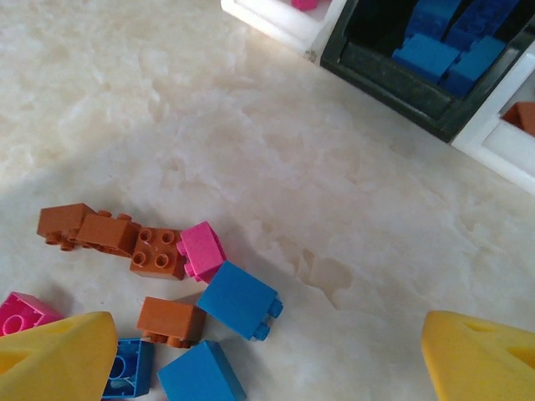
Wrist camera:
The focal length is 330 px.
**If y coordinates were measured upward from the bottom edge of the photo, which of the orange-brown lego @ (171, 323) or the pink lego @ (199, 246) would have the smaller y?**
the orange-brown lego

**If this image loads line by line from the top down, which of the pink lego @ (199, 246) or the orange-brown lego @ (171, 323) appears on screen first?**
the pink lego

